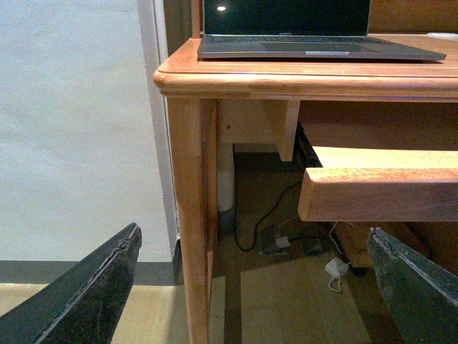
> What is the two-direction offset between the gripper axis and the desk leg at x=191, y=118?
It's 5.1 centimetres to the left and 3.7 centimetres down in the gripper's frame.
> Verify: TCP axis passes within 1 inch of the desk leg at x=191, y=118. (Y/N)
N.
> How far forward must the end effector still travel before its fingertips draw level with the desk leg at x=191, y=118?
The desk leg at x=191, y=118 is 23.7 centimetres ahead.
